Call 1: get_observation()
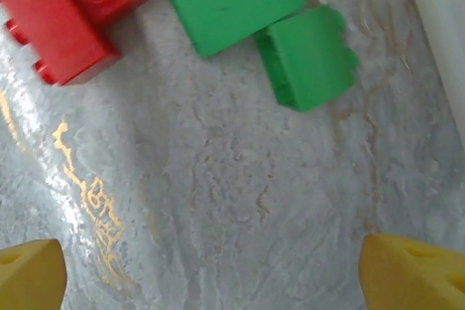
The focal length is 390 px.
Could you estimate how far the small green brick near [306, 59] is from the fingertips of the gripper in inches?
2.8

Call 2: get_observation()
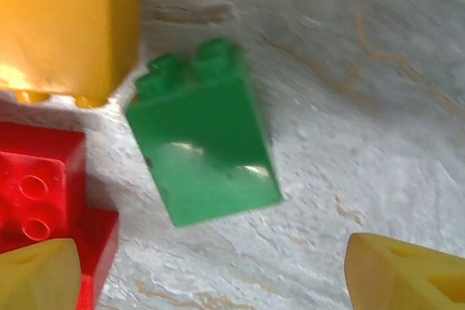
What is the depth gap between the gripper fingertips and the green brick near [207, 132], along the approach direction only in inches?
0.6

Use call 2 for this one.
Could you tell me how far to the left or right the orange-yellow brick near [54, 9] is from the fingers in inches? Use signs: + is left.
1.4

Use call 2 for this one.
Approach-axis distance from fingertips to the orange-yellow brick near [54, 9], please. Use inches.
0.8

